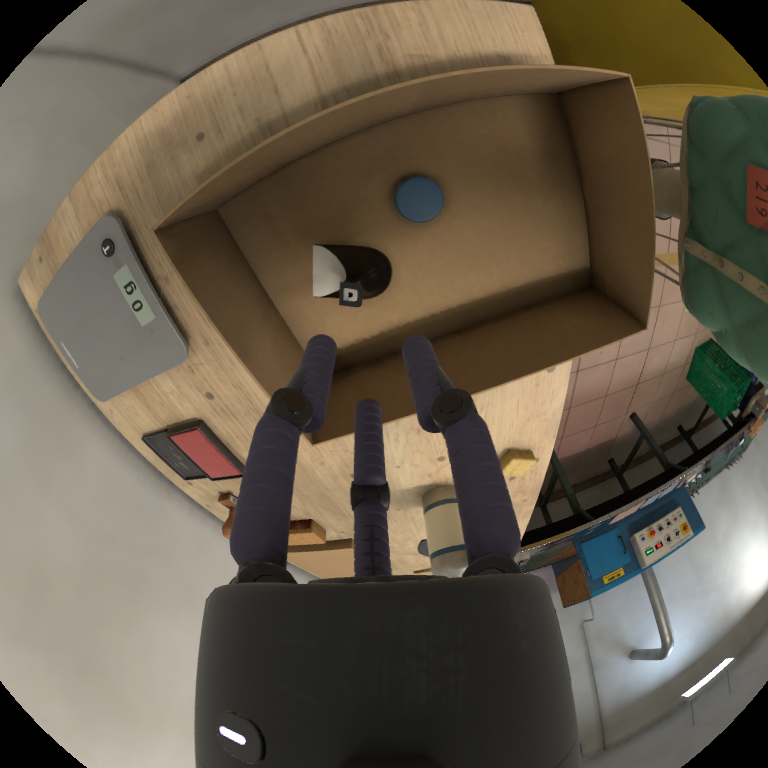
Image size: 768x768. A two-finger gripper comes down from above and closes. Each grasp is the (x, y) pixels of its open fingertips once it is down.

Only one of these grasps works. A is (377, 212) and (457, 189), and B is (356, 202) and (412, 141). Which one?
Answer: A

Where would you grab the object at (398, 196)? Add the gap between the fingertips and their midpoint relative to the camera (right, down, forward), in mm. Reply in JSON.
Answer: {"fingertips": [[406, 233], [428, 164]], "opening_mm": 55, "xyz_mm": [24, -132, 180]}

